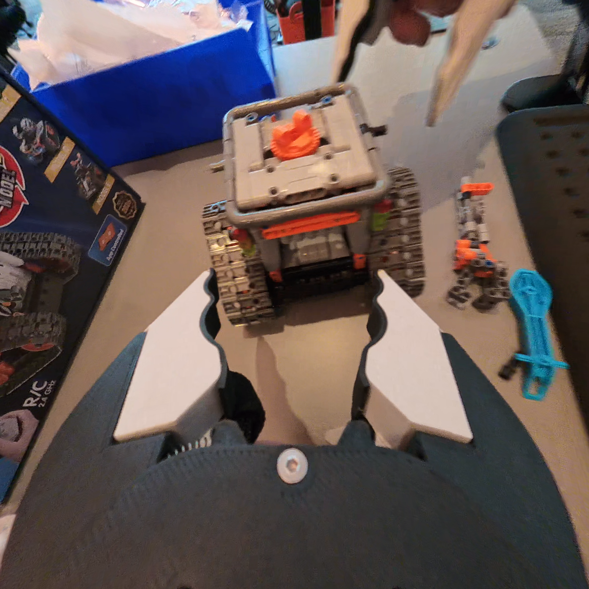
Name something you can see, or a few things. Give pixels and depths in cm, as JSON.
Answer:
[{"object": "beige table", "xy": [318, 350], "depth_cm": 21.1}, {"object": "grey brick-built tracked vehicle", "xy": [306, 204], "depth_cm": 12.6}, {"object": "dark perforated mat", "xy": [555, 198], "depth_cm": 20.4}, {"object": "orange gear", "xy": [295, 140], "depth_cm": 14.3}, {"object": "printed box", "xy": [54, 241], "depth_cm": 22.3}, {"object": "blue bin", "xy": [152, 96], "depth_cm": 27.5}]

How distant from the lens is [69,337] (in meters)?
0.242

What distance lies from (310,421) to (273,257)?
12.8 centimetres

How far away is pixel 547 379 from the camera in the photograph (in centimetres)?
16.6

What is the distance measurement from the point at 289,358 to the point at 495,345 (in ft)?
0.528

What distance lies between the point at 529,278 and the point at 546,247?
29 mm

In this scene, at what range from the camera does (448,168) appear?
0.840 ft

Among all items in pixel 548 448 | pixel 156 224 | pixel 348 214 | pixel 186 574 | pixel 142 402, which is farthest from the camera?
pixel 156 224

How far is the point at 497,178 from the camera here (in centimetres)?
24.2

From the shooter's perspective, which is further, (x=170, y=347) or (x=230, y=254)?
(x=230, y=254)

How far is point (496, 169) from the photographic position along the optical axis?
0.804ft

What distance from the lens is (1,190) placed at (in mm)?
189

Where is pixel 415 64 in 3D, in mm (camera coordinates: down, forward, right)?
(-301, 324, 158)

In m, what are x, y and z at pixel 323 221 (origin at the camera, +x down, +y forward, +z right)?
(-0.041, 0.139, 0.017)

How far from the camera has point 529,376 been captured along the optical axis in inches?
6.69

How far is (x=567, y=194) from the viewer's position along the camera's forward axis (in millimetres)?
205

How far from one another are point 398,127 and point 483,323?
0.787 feet

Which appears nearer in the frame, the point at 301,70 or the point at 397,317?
the point at 397,317
